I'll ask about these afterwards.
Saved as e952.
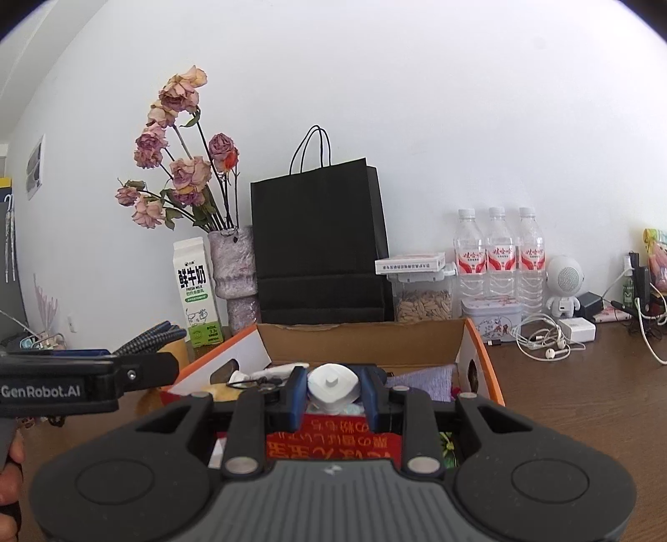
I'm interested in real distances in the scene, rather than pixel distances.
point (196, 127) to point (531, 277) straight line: 902 mm
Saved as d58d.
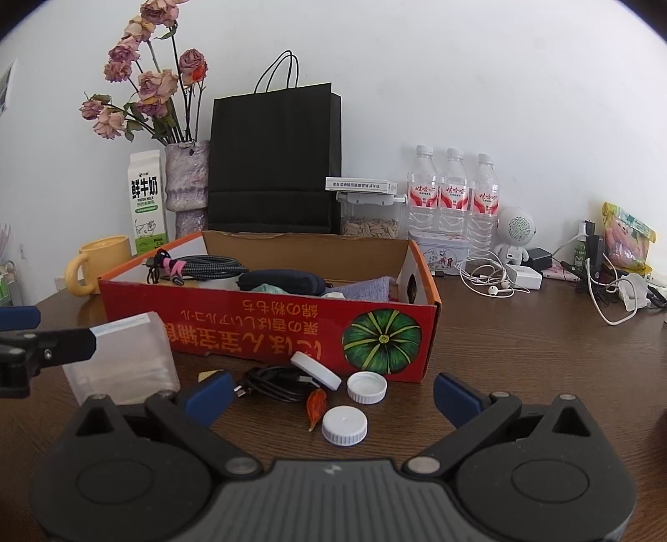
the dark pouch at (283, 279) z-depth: 286 mm
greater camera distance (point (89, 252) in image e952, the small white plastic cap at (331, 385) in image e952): point (89, 252) in image e952
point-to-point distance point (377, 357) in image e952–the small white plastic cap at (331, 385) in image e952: 330 mm
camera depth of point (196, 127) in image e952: 704 mm
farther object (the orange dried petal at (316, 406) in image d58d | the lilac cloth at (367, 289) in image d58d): the lilac cloth
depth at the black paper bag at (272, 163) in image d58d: 524 mm
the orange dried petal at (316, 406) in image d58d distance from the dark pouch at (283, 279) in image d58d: 127 mm
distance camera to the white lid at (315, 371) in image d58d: 211 mm
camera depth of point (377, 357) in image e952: 449 mm
